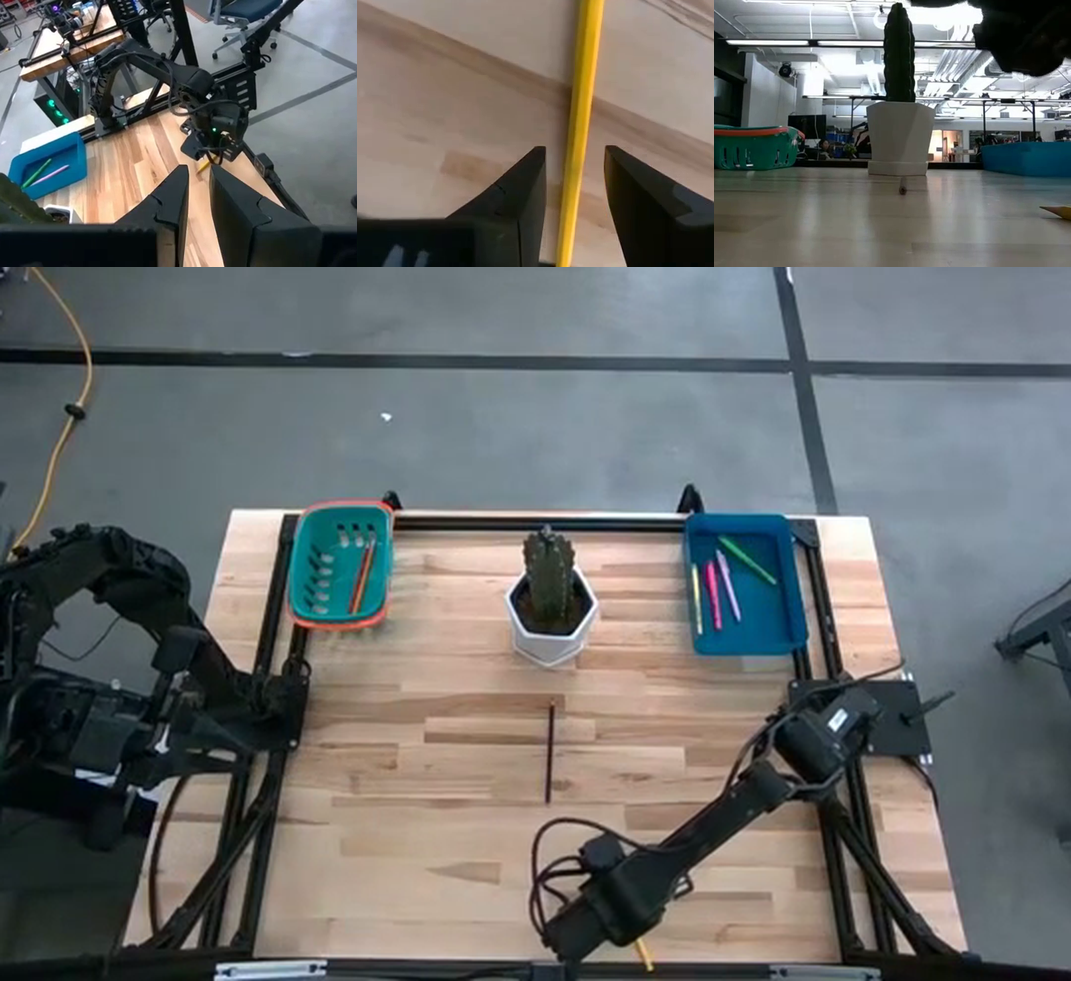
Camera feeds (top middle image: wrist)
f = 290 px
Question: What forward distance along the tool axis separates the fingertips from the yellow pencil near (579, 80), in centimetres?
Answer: 0.9 cm

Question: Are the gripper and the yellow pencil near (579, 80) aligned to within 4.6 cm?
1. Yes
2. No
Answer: 1

